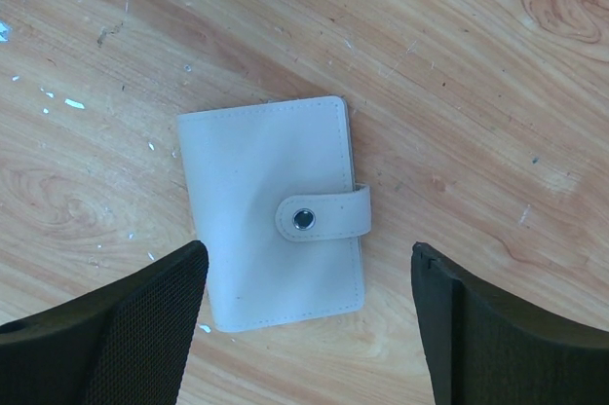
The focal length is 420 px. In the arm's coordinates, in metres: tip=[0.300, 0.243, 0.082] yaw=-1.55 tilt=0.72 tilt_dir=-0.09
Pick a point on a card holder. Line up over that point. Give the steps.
Card holder: at (279, 201)
Spot straight below the gripper: (304, 228)
Error right in the image ≈ -0.011 m
Error up in the image ≈ 0.012 m
Image right, in the arm's axes = (cos(yaw), sin(yaw)) = (cos(-1.55), sin(-1.55)) = (0.021, -1.000)
Image up, in the arm's axes = (-sin(yaw), cos(yaw)) = (1.000, 0.021)
Move = error right · image right + error up · image up = -0.011 · (0.021, -1.000) + 0.012 · (1.000, 0.021) = (0.012, 0.011) m
Goal = tip + move = (0.300, 0.243) + (0.012, 0.011) = (0.312, 0.254) m
Distance to move = √(0.012² + 0.011²) = 0.016 m
Lined up to begin with (within 0.02 m)? 0.016 < 0.02, so yes
